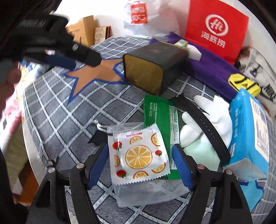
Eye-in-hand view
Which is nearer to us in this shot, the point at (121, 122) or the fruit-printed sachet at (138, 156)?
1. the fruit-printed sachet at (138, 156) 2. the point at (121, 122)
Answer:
1
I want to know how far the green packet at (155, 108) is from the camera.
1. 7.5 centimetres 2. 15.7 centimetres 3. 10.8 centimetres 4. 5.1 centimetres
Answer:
2
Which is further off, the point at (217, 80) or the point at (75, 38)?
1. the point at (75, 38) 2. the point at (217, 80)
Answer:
1
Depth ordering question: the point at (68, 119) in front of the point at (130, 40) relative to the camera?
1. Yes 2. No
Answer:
1
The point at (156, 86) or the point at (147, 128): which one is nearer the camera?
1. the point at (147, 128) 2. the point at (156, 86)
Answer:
1
